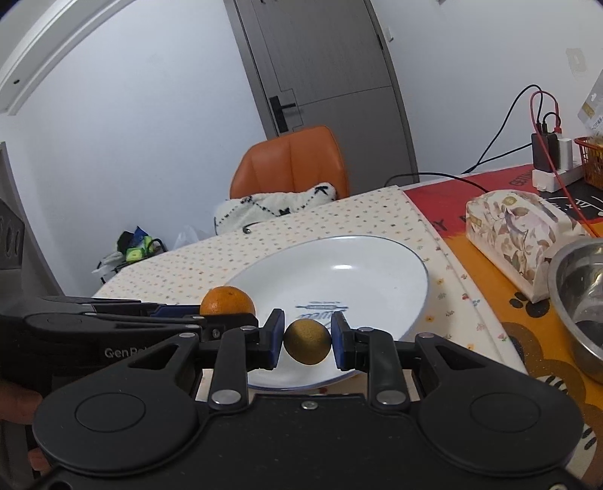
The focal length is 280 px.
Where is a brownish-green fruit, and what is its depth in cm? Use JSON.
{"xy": [306, 341], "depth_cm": 12.1}
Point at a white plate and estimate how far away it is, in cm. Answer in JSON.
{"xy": [373, 279], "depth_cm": 27.3}
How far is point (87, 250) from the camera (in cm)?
196.5
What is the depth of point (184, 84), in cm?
148.0
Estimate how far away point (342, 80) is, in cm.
149.4
